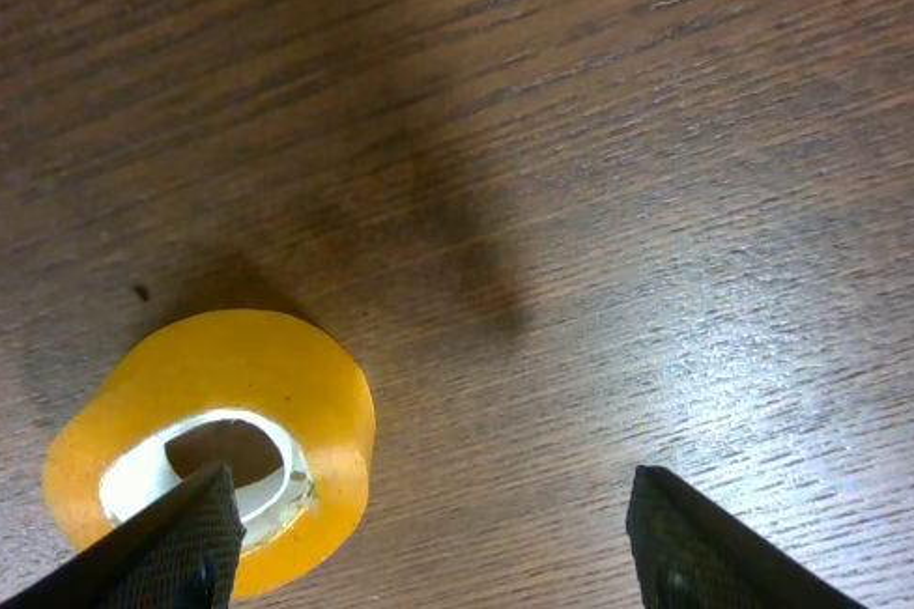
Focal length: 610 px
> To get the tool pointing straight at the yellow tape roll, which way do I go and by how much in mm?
Jog 32 millimeters left and 14 millimeters up.
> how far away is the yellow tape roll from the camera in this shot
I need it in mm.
About 102 millimeters from the camera.
